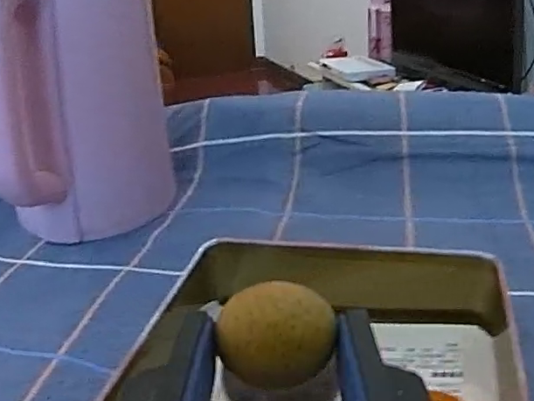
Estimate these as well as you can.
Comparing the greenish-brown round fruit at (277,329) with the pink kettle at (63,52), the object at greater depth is the pink kettle.
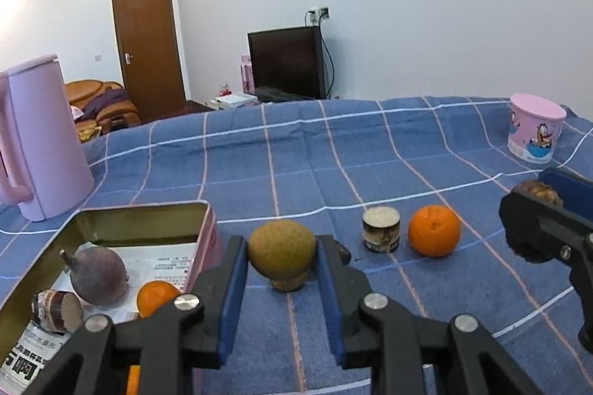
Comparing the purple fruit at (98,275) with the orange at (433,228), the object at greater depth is the orange.
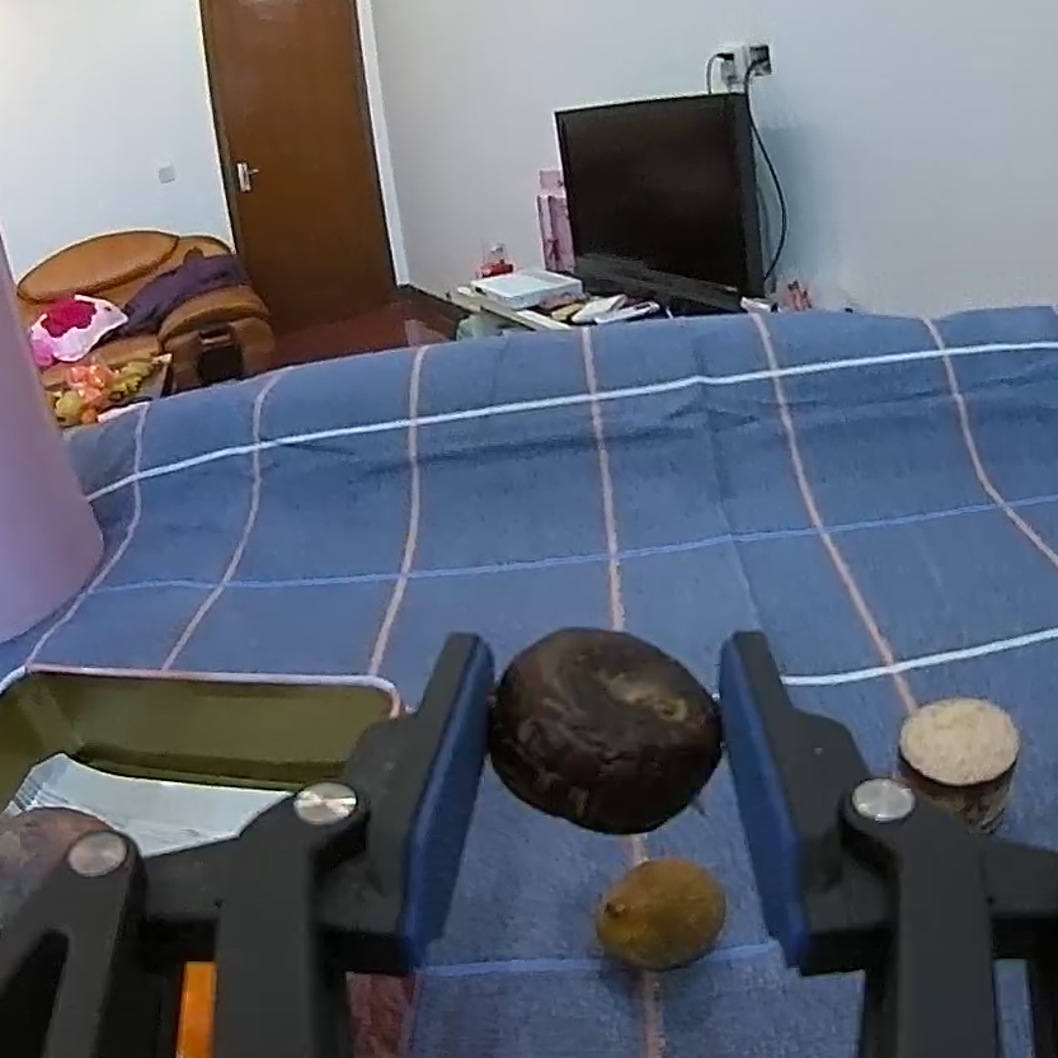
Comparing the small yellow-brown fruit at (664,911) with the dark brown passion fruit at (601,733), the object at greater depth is the small yellow-brown fruit.
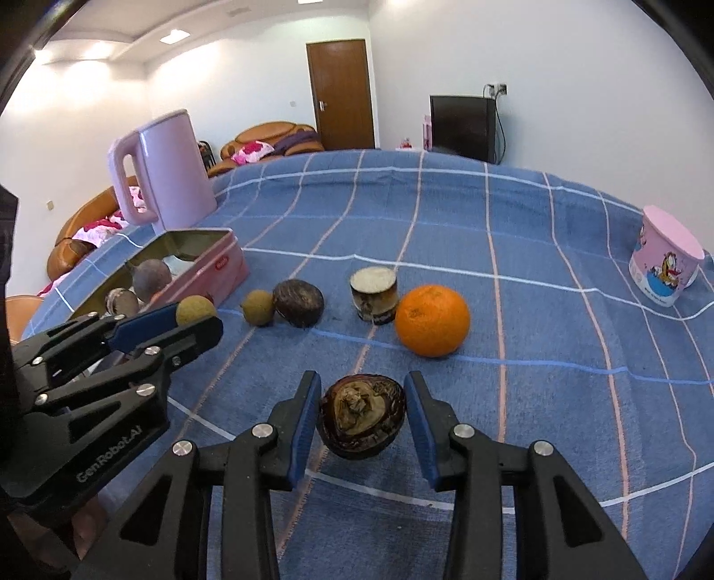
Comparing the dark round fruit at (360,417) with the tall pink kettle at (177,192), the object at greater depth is the tall pink kettle.
